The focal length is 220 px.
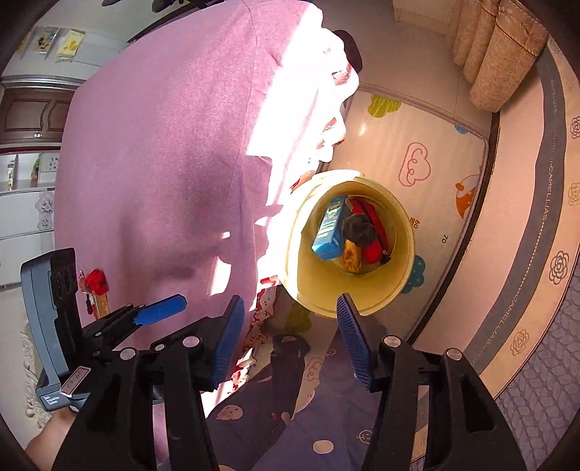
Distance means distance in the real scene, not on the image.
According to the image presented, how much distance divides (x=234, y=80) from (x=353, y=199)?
478 mm

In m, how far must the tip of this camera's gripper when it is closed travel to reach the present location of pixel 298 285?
0.36

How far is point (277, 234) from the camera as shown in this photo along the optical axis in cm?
45.2

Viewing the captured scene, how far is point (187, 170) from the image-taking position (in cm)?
22.4

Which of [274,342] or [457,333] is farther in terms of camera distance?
[274,342]

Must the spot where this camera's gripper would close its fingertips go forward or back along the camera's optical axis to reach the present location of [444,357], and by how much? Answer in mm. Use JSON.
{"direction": "back", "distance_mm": 67}

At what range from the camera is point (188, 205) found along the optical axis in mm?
239

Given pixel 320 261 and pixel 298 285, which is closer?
pixel 298 285

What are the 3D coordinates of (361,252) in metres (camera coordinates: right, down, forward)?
(0.210, 0.026, 0.612)

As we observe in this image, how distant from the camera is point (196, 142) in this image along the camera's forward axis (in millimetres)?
214

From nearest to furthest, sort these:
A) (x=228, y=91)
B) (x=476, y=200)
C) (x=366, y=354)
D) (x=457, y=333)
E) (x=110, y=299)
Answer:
1. (x=366, y=354)
2. (x=228, y=91)
3. (x=457, y=333)
4. (x=110, y=299)
5. (x=476, y=200)

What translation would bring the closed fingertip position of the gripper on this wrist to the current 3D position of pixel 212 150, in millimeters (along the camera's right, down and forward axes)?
(-86, -141, 93)

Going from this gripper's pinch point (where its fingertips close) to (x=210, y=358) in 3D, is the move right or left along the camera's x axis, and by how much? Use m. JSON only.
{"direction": "left", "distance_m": 0.030}

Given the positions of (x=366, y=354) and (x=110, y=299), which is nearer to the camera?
(x=366, y=354)

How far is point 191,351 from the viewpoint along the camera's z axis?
0.07m

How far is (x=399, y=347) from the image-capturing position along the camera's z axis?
72 mm

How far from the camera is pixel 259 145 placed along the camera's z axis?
10.78 inches

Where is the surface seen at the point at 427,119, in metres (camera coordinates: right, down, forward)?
(0.419, -0.374, 0.496)

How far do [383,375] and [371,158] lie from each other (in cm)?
64.8

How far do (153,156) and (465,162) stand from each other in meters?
0.74

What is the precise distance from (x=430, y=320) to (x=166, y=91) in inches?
30.51

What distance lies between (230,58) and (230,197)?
18.2 centimetres

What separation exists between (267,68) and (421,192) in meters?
0.54

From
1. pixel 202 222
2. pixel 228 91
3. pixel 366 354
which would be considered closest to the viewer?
pixel 366 354

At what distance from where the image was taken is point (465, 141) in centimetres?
45.2

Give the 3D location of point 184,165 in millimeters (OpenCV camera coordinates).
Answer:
(-119, -89, 223)

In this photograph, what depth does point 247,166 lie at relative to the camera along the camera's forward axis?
0.28 m
